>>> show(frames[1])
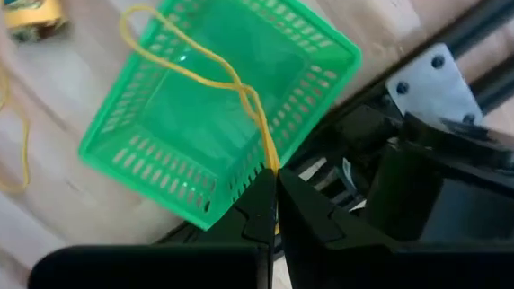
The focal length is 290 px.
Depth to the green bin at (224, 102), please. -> 9.0 in
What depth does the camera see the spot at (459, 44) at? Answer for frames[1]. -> 8.3 in
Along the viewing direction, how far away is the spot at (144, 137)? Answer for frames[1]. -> 9.0 in
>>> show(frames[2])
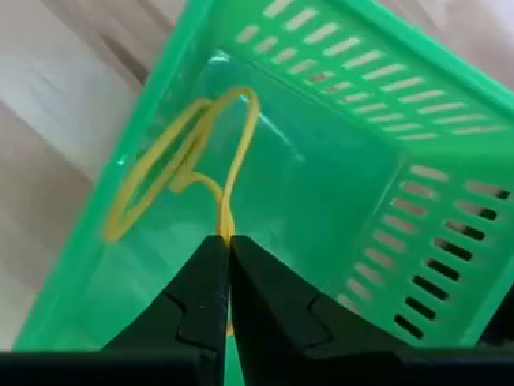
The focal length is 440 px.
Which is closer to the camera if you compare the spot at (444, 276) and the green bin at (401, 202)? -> the spot at (444, 276)
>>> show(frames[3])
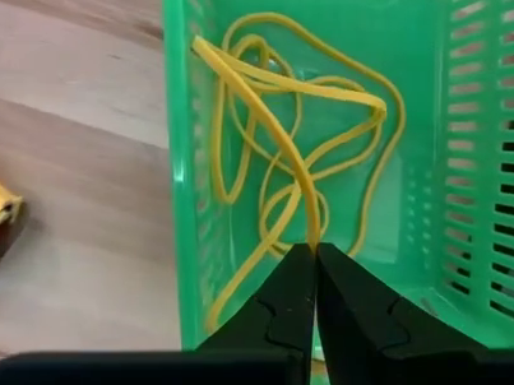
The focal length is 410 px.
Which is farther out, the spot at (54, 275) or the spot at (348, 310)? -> the spot at (54, 275)
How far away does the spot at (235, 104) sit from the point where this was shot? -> 6.1 in
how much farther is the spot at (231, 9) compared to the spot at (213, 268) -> 0.8 in
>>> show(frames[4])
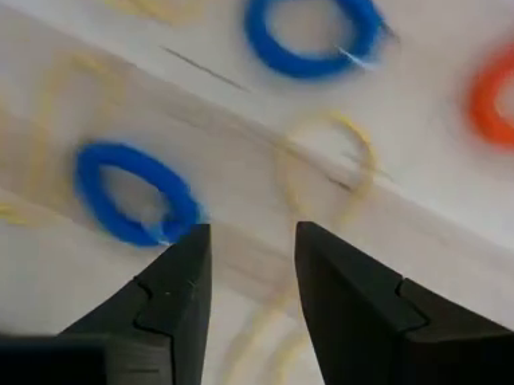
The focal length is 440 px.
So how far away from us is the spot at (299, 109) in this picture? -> 7.4 in
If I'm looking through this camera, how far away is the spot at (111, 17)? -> 7.1 in
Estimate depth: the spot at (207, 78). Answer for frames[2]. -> 6.0 in
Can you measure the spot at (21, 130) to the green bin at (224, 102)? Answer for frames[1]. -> 6.4 in
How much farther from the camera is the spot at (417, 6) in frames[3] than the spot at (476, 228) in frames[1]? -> 2.6 in
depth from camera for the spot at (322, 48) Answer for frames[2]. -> 5.1 in
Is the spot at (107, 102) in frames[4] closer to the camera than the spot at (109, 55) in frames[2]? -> no
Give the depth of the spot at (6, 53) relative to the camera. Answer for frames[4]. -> 7.2 in
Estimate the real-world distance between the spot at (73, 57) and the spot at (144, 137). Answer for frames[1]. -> 3.1 in
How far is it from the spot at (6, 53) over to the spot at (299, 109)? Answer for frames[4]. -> 5.2 in
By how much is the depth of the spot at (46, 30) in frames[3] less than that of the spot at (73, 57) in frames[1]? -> 2.5 in
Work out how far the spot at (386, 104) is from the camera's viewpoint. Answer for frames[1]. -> 8.0 in
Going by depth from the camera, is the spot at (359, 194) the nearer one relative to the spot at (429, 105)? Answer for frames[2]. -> no
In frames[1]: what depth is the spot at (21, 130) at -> 9.0 in
